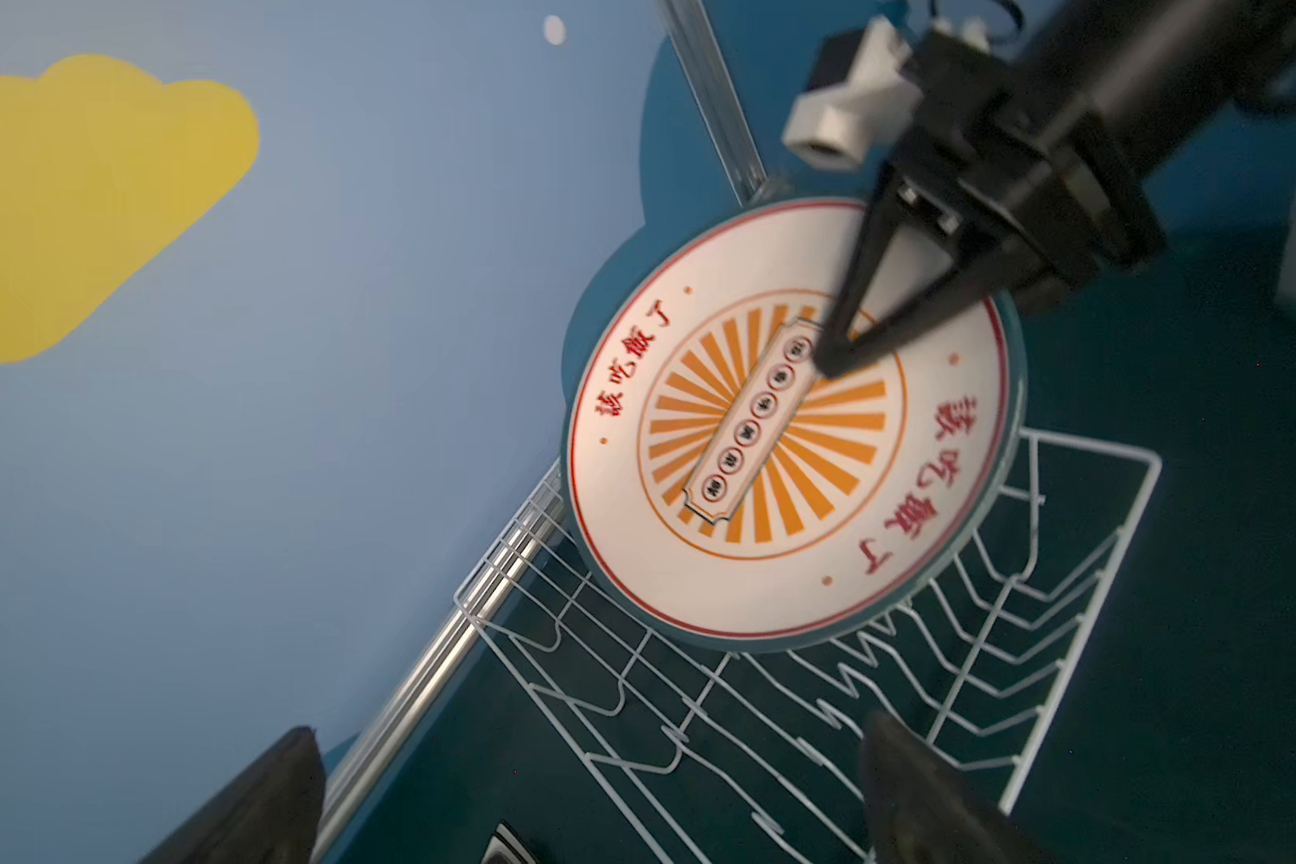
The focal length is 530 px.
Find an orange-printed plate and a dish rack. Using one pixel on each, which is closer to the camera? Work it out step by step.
Orange-printed plate: pixel (772, 494), depth ≈ 23.1 cm
Dish rack: pixel (714, 739), depth ≈ 43.6 cm
Compare the depths: 23.1 < 43.6
Closer: orange-printed plate
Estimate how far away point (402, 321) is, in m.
0.53
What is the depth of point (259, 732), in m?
0.52
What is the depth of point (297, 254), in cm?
45.8
